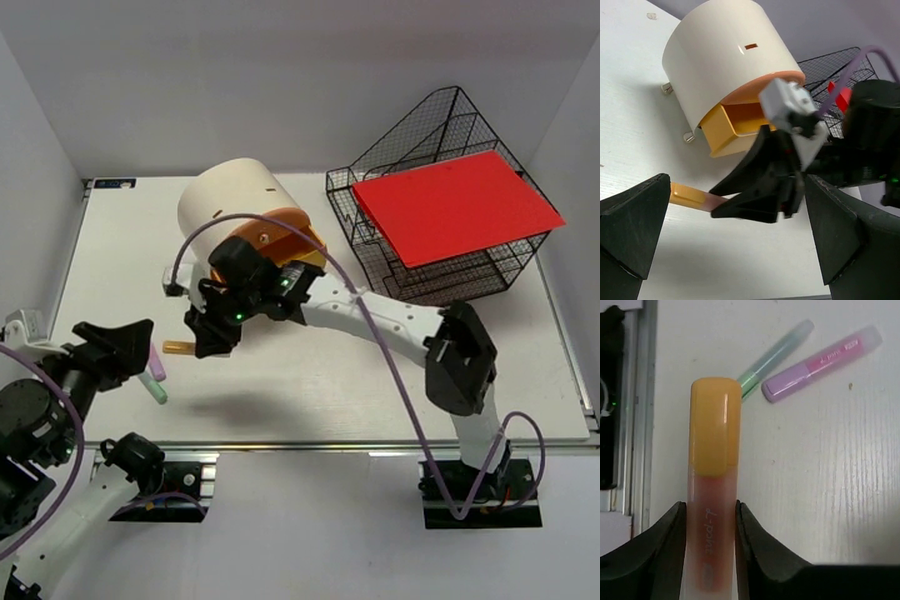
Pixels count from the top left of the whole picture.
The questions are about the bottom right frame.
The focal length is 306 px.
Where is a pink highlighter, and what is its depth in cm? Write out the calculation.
Position in the image: (821, 365)
Edges: (764, 394), (878, 334)
Apparent size = √((878 - 764)² + (394 - 334)²) = 129 px
True size ≈ 12.1 cm
Depth = focal length × true size / apparent size = 306 × 12.1 / 129 = 28.7 cm
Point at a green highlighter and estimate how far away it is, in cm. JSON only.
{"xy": [775, 358], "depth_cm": 30.2}
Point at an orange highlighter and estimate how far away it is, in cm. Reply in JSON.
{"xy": [713, 440], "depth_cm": 13.3}
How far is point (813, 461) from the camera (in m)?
0.30
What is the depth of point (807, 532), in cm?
29.8
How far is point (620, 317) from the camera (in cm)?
34.3
